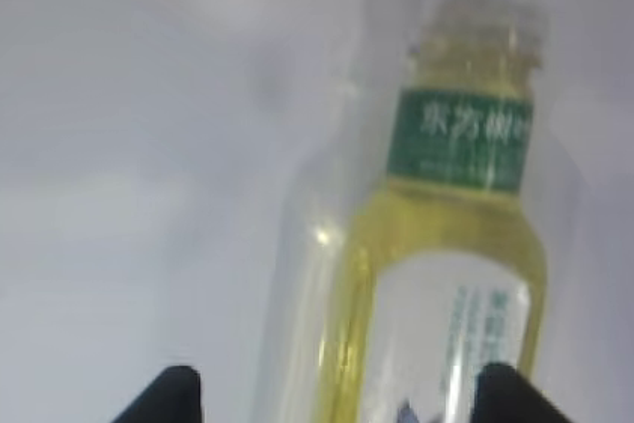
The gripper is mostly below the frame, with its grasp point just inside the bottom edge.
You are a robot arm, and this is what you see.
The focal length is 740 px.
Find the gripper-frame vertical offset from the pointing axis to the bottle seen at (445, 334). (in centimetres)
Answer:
down 2.7 cm
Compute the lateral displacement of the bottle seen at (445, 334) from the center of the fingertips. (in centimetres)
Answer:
right 3.0 cm
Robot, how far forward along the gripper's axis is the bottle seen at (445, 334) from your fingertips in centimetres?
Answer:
7.4 cm
